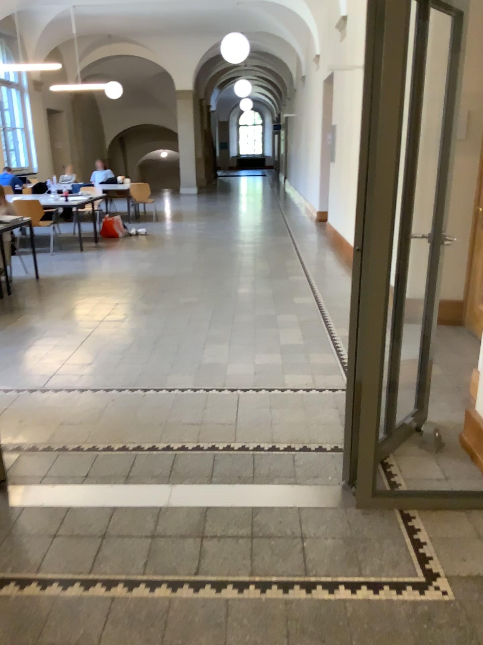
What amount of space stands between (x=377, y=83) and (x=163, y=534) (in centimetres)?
192

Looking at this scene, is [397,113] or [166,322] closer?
[397,113]

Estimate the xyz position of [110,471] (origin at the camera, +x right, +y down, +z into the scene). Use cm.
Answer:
(-63, 75, 258)

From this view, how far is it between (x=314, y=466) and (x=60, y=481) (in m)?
1.21

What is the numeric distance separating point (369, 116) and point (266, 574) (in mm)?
1715

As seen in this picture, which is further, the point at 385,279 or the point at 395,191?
the point at 385,279

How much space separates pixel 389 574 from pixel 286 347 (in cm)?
230

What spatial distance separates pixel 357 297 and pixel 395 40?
37.2 inches

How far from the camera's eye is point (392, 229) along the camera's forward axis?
1998 mm

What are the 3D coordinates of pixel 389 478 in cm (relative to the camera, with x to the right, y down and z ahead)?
(69, 75, 245)

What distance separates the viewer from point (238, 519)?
2242 mm

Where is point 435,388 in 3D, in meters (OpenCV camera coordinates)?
(1.02, 0.38, 2.78)

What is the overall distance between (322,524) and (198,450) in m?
0.79

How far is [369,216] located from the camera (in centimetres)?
203

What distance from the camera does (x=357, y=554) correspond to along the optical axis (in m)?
2.04

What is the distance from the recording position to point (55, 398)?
3.36 metres

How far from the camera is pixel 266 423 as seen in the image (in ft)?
9.93

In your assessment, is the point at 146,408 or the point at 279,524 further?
the point at 146,408

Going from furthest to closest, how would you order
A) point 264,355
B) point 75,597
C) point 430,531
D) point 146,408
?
point 264,355 → point 146,408 → point 430,531 → point 75,597

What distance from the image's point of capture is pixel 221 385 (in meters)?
3.53

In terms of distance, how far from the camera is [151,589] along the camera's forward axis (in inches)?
74.3

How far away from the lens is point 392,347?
2.22 metres

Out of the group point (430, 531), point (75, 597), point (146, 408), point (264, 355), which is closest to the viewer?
point (75, 597)
